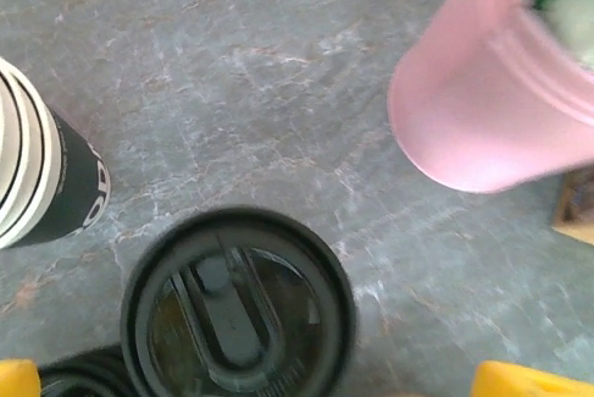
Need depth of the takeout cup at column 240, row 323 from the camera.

6.5 in

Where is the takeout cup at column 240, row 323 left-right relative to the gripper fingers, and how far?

left: 0.2 in

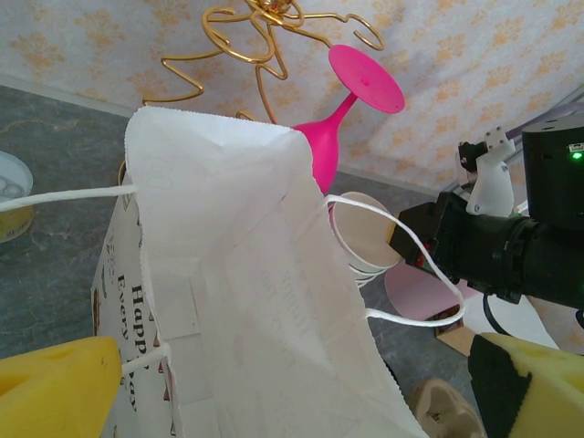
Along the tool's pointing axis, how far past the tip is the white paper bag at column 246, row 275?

8.0 in

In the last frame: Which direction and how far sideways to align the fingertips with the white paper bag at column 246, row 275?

left: 1.6 in

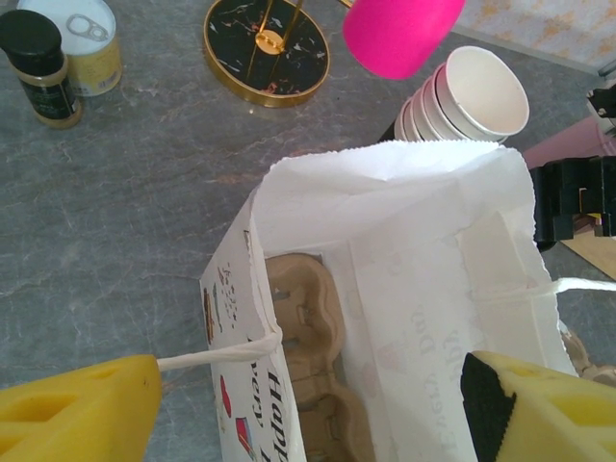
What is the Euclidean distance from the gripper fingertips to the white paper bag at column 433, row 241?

6.0 in

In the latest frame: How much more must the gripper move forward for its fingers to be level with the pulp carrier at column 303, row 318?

8.8 in

